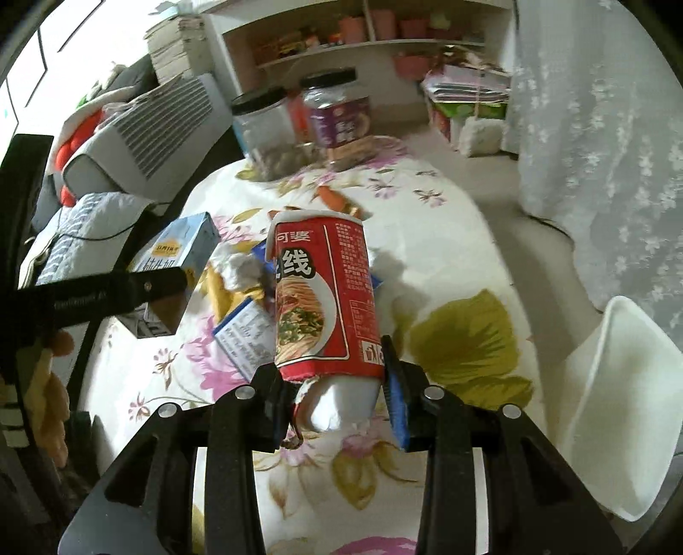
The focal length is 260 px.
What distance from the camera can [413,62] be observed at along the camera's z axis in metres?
0.758

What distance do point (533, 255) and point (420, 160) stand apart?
0.395 metres

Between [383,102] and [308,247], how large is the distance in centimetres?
128.5

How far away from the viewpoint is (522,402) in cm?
16.1

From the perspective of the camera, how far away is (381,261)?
0.919 feet

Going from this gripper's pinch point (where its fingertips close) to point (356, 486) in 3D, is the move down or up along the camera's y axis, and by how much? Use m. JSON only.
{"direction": "down", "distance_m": 0.121}

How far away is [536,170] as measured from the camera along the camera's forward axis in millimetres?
487

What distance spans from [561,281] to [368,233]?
0.516m

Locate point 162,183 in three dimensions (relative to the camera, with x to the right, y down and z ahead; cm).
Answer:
(-52.0, -27.7, 59.8)

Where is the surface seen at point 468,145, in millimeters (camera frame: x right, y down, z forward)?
(469, -493, 796)

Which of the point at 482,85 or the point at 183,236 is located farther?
the point at 482,85

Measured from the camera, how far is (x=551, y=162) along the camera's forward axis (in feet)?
1.406

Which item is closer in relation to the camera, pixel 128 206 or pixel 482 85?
pixel 128 206

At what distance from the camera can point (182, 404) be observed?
0.216 m

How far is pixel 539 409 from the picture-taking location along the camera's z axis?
152 mm

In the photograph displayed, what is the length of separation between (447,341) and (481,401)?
0.203 ft

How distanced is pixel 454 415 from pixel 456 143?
3.485 ft

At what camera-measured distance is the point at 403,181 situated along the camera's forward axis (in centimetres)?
35.8

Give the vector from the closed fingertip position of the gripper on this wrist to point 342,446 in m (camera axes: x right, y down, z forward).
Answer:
(0.000, 0.094, 0.046)

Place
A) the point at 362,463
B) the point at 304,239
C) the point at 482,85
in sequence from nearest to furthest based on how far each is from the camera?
1. the point at 304,239
2. the point at 362,463
3. the point at 482,85

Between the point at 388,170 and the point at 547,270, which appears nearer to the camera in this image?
the point at 388,170

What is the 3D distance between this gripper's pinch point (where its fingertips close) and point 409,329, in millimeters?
115

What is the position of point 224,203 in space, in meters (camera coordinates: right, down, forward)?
(-0.207, -0.133, 0.419)

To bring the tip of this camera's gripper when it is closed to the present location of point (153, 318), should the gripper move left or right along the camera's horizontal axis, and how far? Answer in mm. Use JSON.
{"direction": "left", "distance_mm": 124}

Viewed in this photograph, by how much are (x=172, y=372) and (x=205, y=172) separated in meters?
0.802

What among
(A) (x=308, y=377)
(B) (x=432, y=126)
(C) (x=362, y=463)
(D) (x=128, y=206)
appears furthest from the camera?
(B) (x=432, y=126)

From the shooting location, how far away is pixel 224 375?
0.231 meters
